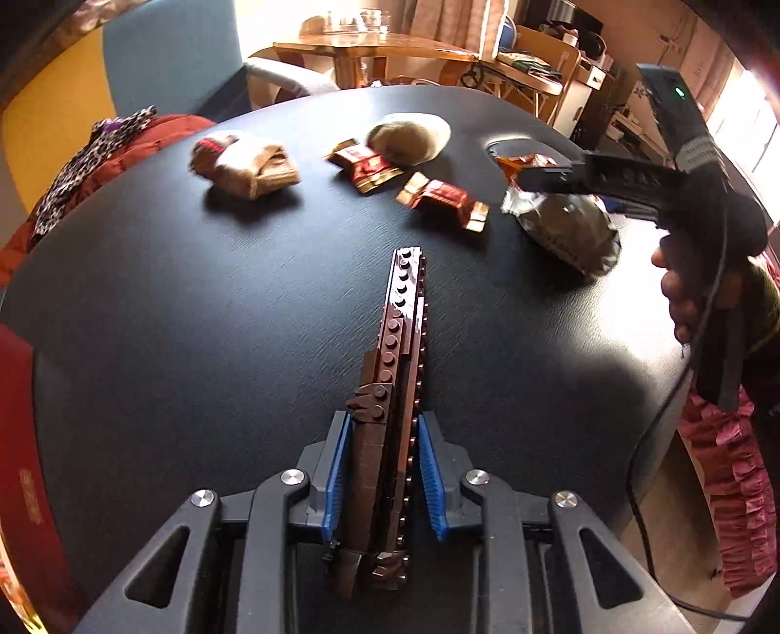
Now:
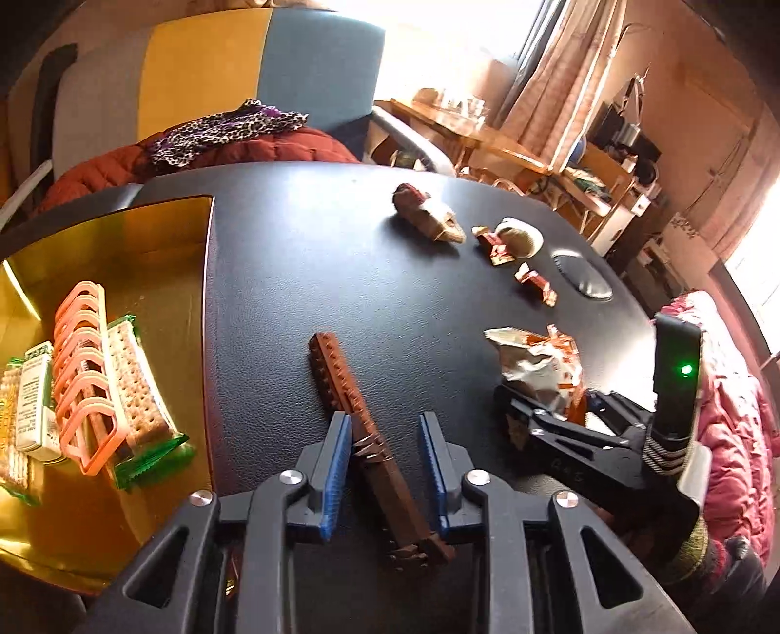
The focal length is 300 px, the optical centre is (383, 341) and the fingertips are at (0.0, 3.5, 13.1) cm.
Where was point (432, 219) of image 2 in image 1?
[231, 171]
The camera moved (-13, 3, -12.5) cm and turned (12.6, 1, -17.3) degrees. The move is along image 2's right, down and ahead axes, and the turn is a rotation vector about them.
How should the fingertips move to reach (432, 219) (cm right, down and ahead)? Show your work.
In image 1: (231, 171)
Lens distortion: too large to triangulate
Depth ≈ 31.6 cm
Right of the camera ≈ 5.5 cm
Down from the camera ≈ -13.7 cm
From the fingertips = (right, down, depth) − fingertips = (5.5, -13.7, 31.6) − (0.0, 3.5, 13.1) = (5.5, -17.2, 18.5) cm
If I closed now, would that point be between the fingertips? no
